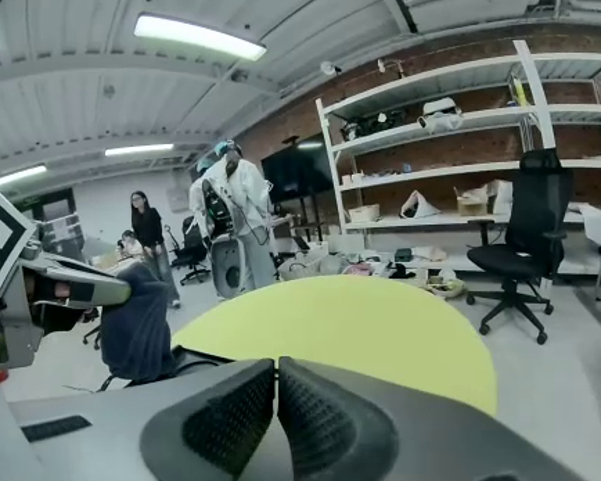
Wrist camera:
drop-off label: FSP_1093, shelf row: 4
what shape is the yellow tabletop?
round, with curved edges

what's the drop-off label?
FSP_1093

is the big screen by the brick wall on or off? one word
off

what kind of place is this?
it's a cluttered workshop or lab space with metal shelves and a brick wall.

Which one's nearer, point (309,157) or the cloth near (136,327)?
the cloth near (136,327)

